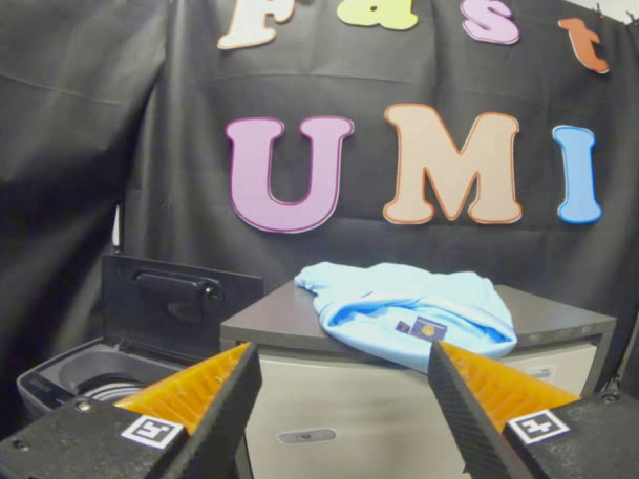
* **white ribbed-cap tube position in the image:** can't see any white ribbed-cap tube
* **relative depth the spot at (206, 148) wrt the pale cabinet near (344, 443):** 53.2 centimeters
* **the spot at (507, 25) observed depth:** 68.8 centimeters
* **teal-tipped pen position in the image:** no teal-tipped pen in this image
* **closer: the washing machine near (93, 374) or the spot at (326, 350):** the spot at (326, 350)
